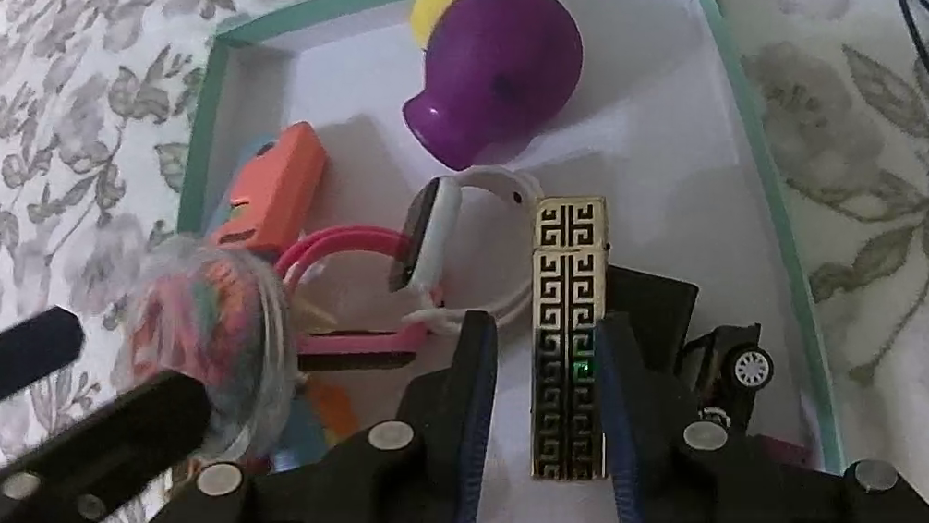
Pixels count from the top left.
1. The purple toy: how wide (cm)?
6.9
2. Find the distance between the purple toy and the camera. Give it in cm.
18.4
